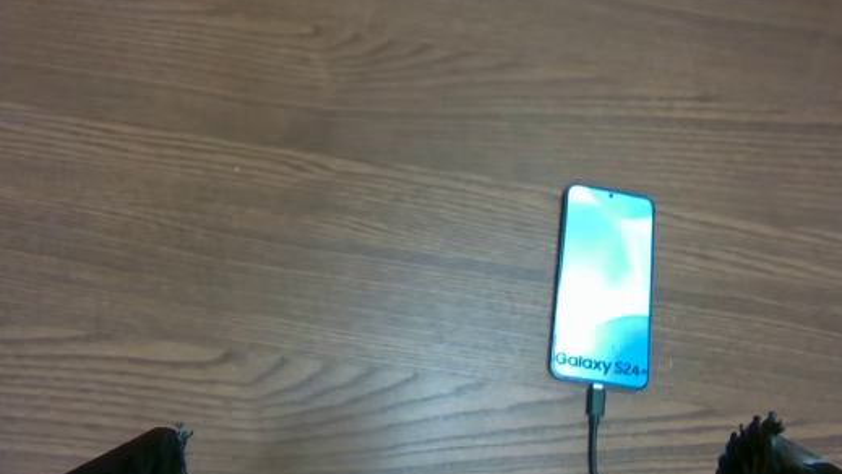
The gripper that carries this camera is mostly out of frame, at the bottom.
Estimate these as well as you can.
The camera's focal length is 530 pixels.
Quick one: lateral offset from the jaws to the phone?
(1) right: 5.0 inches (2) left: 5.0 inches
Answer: (1)
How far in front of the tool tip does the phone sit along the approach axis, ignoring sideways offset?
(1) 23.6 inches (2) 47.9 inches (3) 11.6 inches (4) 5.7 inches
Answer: (3)
